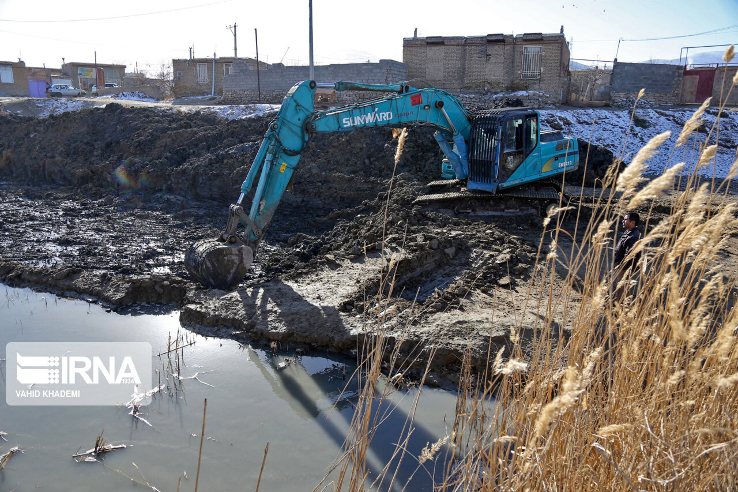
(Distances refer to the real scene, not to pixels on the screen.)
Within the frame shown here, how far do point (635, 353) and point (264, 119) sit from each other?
52.0ft

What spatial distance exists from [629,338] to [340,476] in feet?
4.85

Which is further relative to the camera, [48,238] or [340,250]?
[48,238]

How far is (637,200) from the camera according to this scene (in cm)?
183

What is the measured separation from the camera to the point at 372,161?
14.6 metres

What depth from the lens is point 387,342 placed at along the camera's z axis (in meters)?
5.60

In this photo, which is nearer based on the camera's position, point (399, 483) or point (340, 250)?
point (399, 483)

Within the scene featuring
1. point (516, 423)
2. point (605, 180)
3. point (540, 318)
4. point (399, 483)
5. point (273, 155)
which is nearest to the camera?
point (516, 423)

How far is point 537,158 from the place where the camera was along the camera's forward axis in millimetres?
10891

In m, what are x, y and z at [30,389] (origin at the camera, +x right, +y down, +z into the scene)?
(-3.36, 1.42, 5.04)

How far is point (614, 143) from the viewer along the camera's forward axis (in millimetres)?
18422

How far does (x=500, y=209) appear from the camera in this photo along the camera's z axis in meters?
11.0

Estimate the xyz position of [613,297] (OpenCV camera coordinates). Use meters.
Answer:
(1.26, 0.27, 2.63)

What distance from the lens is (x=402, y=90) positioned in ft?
30.7

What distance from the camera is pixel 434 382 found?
5.29 meters

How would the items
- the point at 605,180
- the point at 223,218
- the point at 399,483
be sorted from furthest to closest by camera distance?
the point at 223,218 > the point at 399,483 > the point at 605,180

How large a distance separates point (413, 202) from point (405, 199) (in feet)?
0.61

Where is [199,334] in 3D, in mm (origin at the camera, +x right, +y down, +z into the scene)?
(-2102, 1096, 6320)

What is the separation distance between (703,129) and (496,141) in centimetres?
1315

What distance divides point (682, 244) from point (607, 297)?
0.78 meters

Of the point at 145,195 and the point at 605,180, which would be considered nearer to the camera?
the point at 605,180

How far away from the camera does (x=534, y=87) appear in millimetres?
23609

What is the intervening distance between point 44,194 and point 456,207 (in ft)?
37.9
